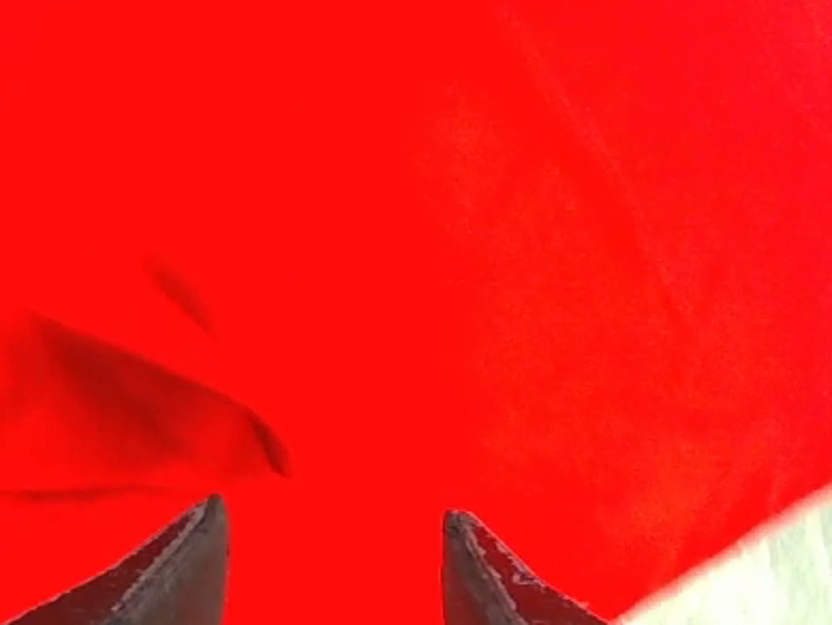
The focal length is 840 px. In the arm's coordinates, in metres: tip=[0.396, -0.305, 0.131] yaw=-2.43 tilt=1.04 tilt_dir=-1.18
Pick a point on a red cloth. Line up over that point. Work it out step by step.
Red cloth: at (366, 223)
Spot straight below the gripper: (170, 508)
Offset right in the image ≈ 0.063 m
Offset up in the image ≈ 0.094 m
Image right, in the arm's axes = (cos(yaw), sin(yaw)) = (cos(-2.43), sin(-2.43)) = (-0.757, -0.653)
Image up, in the arm's axes = (-sin(yaw), cos(yaw)) = (0.653, -0.757)
Move = offset right × image right + offset up × image up = 0.063 × (-0.757, -0.653) + 0.094 × (0.653, -0.757) = (0.014, -0.112) m
Goal = tip + move = (0.396, -0.305) + (0.014, -0.112) = (0.410, -0.417) m
Distance to move = √(0.014² + (-0.112)²) = 0.113 m
Lined up before moving (within 0.02 m)? 0.113 ≥ 0.02, so no
